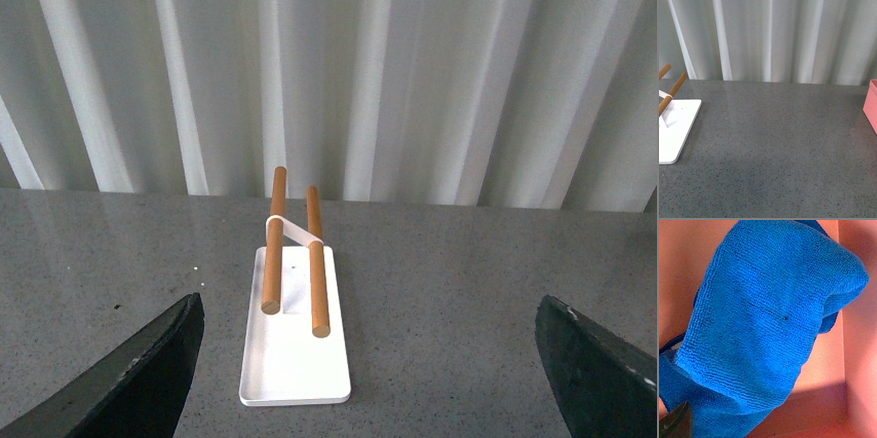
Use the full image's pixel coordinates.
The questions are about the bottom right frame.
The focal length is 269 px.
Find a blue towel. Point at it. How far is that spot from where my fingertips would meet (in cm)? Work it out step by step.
Where the fingertips would meet: at (798, 411), depth ≈ 10.0 cm
Blue towel: at (764, 333), depth ≈ 20.7 cm
Ahead = object depth - fingertip depth = 20.7 - 10.0 = 10.7 cm
Right of the fingertips ≈ -1.8 cm
Down from the fingertips ≈ -3.6 cm
Distance = √(ahead² + right² + down²) = √(10.7² + (-1.8)² + (-3.6)²) = 11.4 cm
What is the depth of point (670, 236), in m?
0.251
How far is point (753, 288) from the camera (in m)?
0.202
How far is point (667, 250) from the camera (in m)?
0.251
